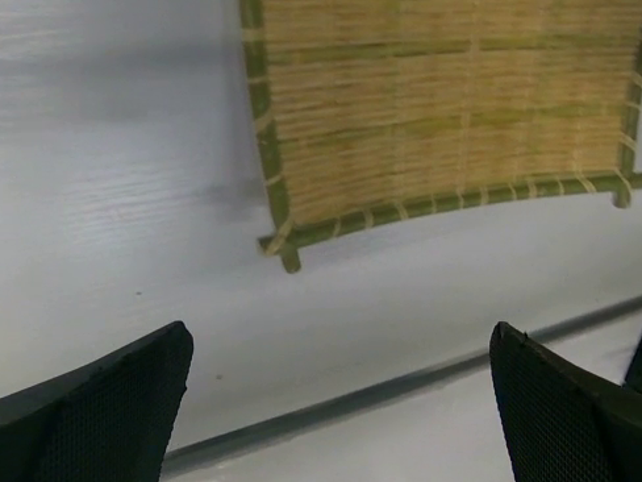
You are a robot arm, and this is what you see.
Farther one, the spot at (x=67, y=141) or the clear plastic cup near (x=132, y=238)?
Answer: no clear plastic cup visible
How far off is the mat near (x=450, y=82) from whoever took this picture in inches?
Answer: 9.1 inches
